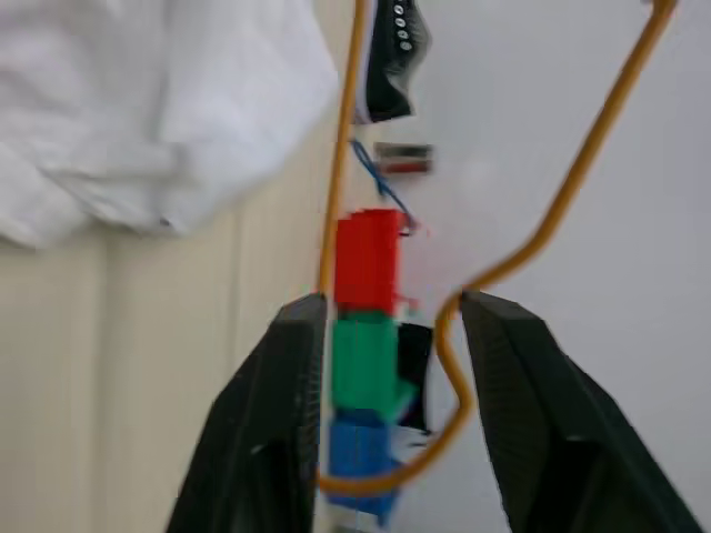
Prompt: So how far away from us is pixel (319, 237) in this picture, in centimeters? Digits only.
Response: 53.1

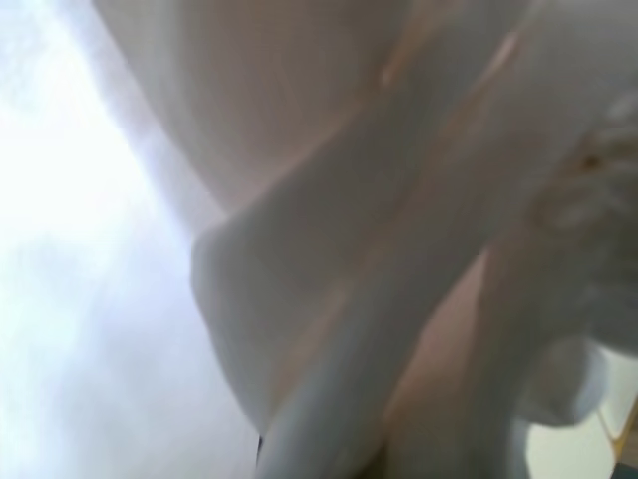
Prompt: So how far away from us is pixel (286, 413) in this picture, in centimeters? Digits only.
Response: 6.4

